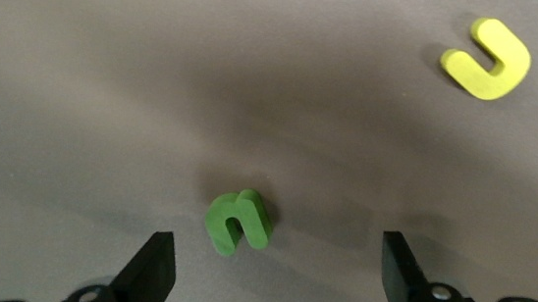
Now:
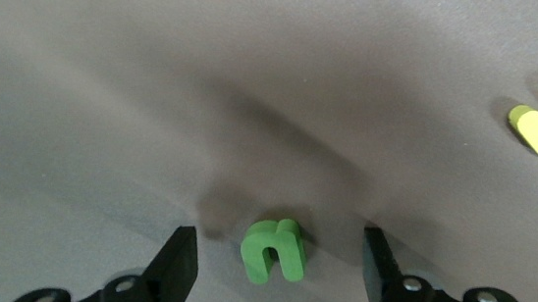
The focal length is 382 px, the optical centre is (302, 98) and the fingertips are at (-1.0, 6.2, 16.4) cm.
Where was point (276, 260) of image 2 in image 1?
[242, 232]
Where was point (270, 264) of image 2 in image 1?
[237, 236]
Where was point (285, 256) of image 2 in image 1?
[247, 225]
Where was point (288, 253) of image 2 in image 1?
[250, 222]
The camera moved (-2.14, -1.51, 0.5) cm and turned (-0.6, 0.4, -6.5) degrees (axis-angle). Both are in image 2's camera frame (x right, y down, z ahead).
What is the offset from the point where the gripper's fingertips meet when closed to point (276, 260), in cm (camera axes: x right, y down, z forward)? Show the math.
In image 1: (242, 232)
Lens distortion: small
Corrected for the turn = (242, 232) rotated by (0.6, -0.4, 6.5) degrees = (225, 220)
Parallax in x = 225 - 276 = -51 px
Pixels from centre = 225 - 302 = -77 px
Depth = (focal length * move right - pixels from centre * move ahead) / parallax = (382 * (-2.14) - (-77) * 0.5) / (-51) = (-817.48 - (-38.5)) / (-51) = -778.98 / (-51) = 15.3 cm
Right of the camera = (x - centre x) * depth / focal length = (276 - 302) * 15.3 / 382 = -1.0 cm
Down from the camera = (y - centre y) * depth / focal length = (260 - 98) * 15.3 / 382 = 6.5 cm
From the fingertips = (right, down, depth) - fingertips = (-1.0, 6.5, 15.3) - (-1.0, 6.2, 16.4) = (0.0, 0.3, -1.1) cm
Between the fingers? yes
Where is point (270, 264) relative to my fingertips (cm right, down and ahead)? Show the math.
In image 1: (237, 236)
Lens distortion: small
Corrected for the turn = (237, 236) rotated by (0.6, -0.4, 6.5) degrees = (220, 223)
Parallax in x = 220 - 270 = -50 px
Pixels from centre = 220 - 302 = -82 px
Depth = (focal length * move right - pixels from centre * move ahead) / parallax = (382 * (-2.14) - (-82) * 0.5) / (-50) = (-817.48 - (-41)) / (-50) = -776.48 / (-50) = 15.5 cm
Right of the camera = (x - centre x) * depth / focal length = (270 - 302) * 15.5 / 382 = -1.3 cm
Down from the camera = (y - centre y) * depth / focal length = (264 - 98) * 15.5 / 382 = 6.7 cm
From the fingertips = (right, down, depth) - fingertips = (-1.3, 6.7, 15.5) - (-1.0, 6.2, 16.4) = (-0.3, 0.5, -0.9) cm
Between the fingers? yes
